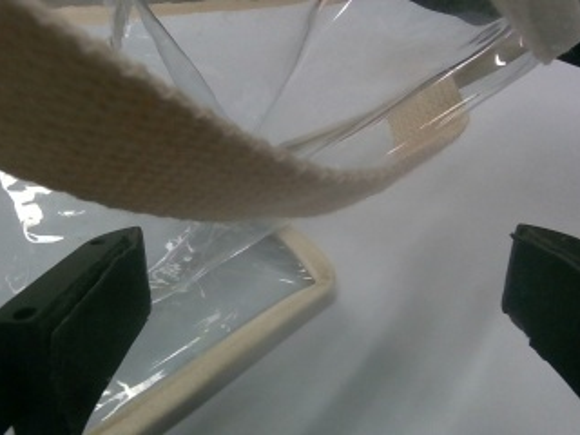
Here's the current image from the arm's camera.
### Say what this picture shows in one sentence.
A clear plastic item with beige edging and a woven beige strap lies on a white surface between two dark gripper fingers.

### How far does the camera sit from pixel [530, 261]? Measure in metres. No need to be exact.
The depth is 0.08 m.

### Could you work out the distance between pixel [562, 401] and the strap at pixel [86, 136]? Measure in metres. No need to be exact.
About 0.21 m apart.

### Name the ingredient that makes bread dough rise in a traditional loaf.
Yeast

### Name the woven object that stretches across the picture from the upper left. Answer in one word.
Strap

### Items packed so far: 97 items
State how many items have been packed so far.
97 items have been packed so far.

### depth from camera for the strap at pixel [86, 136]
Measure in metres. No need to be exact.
Maybe 0.04 m.

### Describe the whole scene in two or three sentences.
A transparent plastic item trimmed with beige edging rests on a plain white surface, with light glinting off its folds. A beige woven strap curves across the view close to the camera. Dark gripper fingers reach in from the left and right sides.

